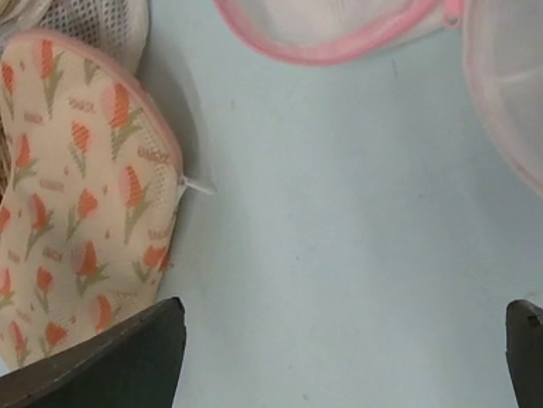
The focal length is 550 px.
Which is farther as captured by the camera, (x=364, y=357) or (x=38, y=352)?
(x=38, y=352)

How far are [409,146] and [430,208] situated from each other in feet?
0.11

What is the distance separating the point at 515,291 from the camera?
0.777 feet

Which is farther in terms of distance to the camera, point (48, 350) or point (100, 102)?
point (48, 350)

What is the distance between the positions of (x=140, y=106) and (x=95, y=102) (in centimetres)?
3.4

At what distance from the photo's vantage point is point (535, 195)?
22.8 cm

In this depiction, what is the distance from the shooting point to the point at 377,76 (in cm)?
28.0

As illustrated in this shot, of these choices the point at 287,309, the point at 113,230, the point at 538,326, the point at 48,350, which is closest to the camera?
the point at 538,326

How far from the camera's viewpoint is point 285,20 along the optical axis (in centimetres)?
27.9

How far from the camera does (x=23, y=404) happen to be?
80mm

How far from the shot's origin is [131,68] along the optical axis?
0.41m

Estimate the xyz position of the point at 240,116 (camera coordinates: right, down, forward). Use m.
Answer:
(-0.018, -0.054, 0.352)

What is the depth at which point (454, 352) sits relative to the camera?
0.26 metres

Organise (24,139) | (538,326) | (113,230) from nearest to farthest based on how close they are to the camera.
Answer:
(538,326) < (113,230) < (24,139)

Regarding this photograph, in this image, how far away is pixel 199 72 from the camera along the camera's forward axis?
376 millimetres

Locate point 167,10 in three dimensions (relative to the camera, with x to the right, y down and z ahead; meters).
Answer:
(-0.069, -0.130, 0.394)

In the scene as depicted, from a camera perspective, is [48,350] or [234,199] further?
[48,350]

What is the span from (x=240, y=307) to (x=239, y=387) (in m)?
0.06

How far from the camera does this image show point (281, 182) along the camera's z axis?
1.096ft

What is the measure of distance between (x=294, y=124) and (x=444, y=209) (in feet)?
0.35

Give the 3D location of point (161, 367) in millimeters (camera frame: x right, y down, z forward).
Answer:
(-25, 38, 130)

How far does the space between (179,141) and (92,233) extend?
90mm
